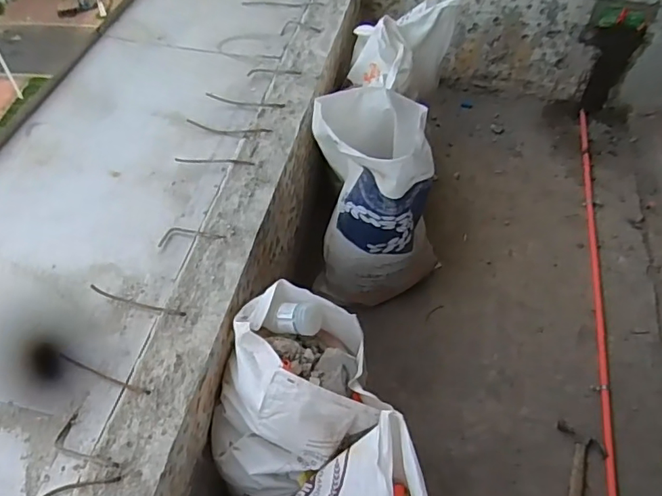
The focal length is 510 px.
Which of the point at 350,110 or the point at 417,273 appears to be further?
the point at 417,273

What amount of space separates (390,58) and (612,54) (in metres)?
1.031

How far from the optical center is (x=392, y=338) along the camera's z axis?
5.048 feet

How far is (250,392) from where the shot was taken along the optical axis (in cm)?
92.2

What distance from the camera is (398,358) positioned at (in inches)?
59.62

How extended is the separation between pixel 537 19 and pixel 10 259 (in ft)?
6.118

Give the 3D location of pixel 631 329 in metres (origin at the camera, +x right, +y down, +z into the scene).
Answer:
(0.905, 0.249, 1.559)

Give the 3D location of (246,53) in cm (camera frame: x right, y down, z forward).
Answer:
(-25.5, -57.8, 154.3)

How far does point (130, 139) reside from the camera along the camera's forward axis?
131.3 cm

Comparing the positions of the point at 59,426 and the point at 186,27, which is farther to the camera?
the point at 186,27

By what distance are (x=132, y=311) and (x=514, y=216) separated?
138.1cm

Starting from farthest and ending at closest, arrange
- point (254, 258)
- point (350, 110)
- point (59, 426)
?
1. point (350, 110)
2. point (254, 258)
3. point (59, 426)

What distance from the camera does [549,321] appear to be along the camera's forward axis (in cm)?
159.4

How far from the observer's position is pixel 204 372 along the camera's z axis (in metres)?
0.931

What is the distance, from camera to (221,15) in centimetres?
167.3

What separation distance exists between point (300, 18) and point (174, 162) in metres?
0.709

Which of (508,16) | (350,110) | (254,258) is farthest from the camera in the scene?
(508,16)

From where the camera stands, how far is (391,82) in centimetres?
131.9

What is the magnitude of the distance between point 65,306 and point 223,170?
0.472 metres

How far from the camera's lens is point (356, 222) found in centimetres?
125.2

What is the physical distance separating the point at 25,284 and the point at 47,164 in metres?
0.368

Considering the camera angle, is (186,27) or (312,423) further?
(186,27)

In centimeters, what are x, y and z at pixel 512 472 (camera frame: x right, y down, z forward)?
(48.5, 60.5, 135.9)
